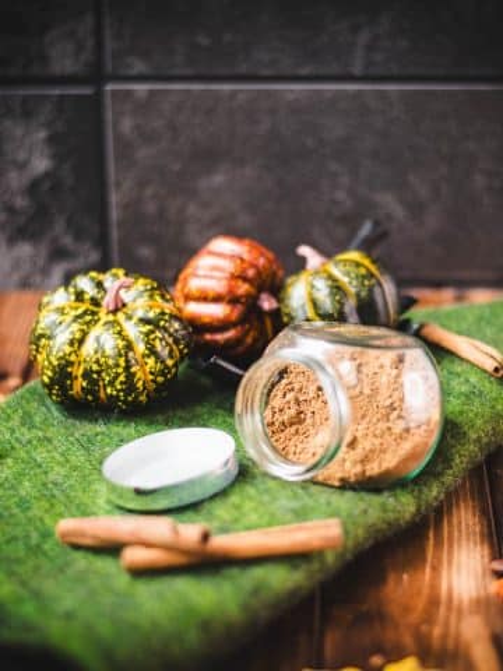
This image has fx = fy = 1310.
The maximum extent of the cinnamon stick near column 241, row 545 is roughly 3 inches.
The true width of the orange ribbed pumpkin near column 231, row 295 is 2 inches.
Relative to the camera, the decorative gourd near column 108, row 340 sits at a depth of 23 inches.
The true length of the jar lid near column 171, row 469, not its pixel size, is 2 inches.
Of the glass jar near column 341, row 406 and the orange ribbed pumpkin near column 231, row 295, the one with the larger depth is the orange ribbed pumpkin.
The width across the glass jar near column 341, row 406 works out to 3 inches.
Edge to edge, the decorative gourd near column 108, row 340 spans 3 inches.
